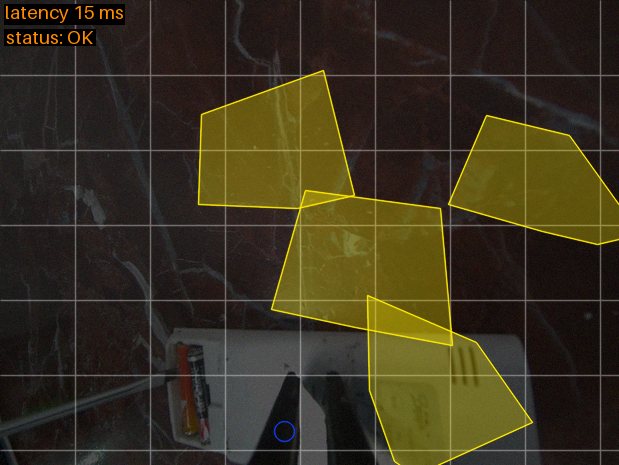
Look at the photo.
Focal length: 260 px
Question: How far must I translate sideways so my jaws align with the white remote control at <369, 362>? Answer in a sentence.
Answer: Centering the tool tip on the white remote control at <369, 362> calls for a sideways translation of 22 mm right.

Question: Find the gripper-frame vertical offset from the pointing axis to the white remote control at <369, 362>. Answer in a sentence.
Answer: In the gripper's frame, the white remote control at <369, 362> sits relative to its pointing line, up or down, at 8 mm up.

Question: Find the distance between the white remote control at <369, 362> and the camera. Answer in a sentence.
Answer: The white remote control at <369, 362> lies at roughly 92 mm from the camera.

